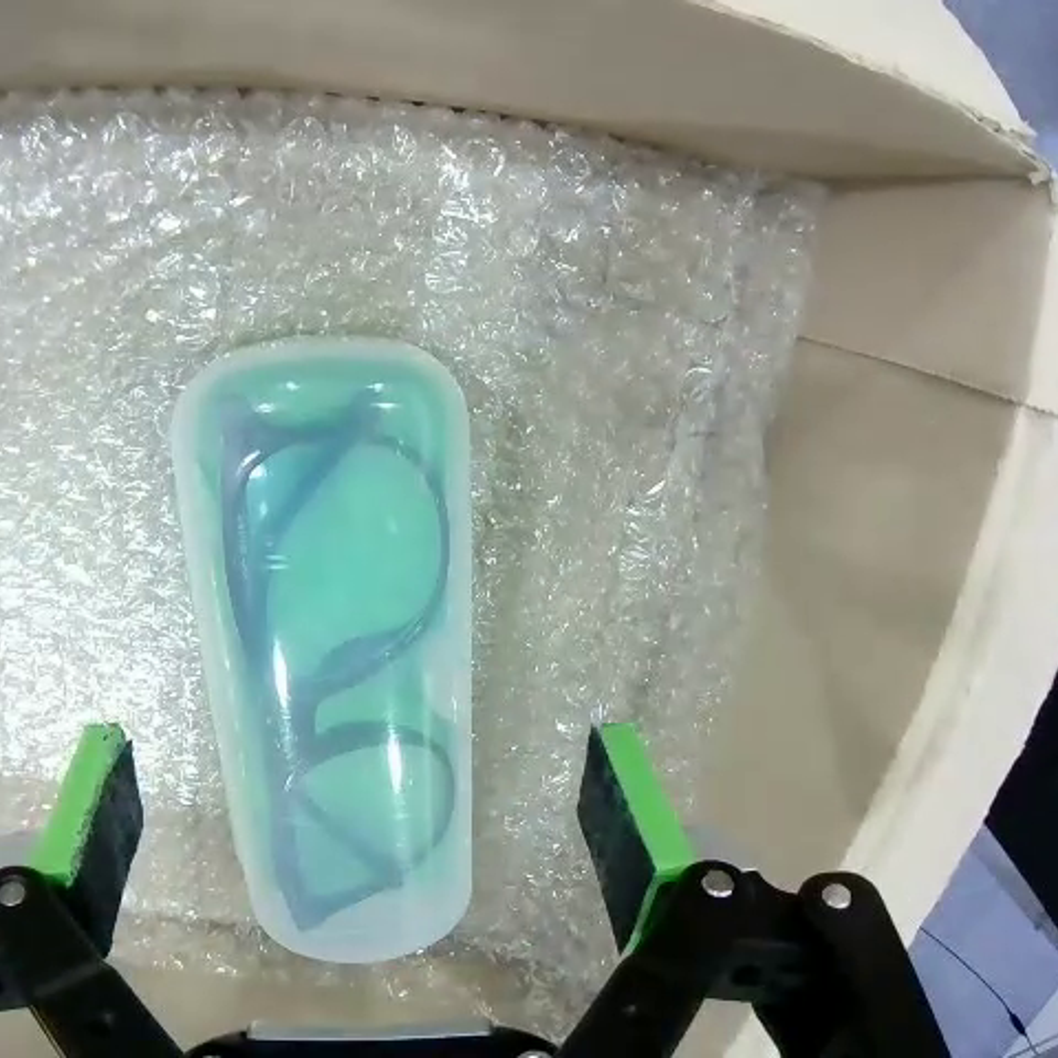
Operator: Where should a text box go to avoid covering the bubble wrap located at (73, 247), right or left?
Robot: Right.
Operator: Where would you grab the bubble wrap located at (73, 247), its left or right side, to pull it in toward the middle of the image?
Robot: Right.
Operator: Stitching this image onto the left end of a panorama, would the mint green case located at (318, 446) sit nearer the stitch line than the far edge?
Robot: No.
